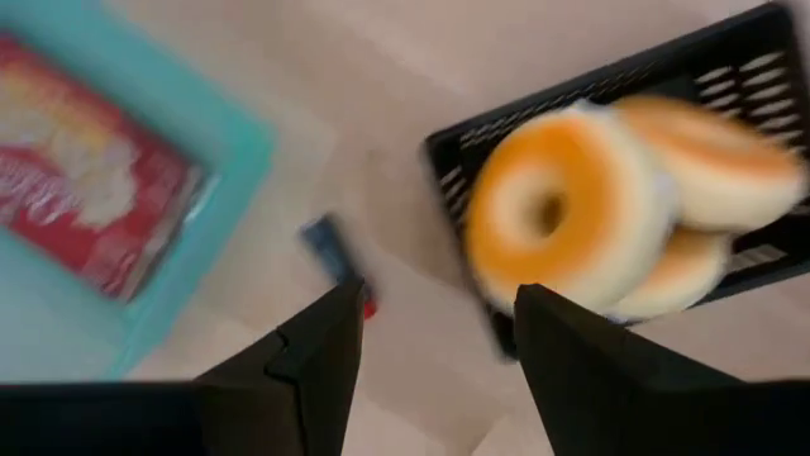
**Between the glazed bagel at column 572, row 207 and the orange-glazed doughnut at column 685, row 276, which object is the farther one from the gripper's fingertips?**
The orange-glazed doughnut.

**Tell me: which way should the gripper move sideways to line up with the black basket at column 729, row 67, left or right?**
Right.

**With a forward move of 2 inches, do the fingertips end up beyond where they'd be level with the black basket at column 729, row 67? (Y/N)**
N.

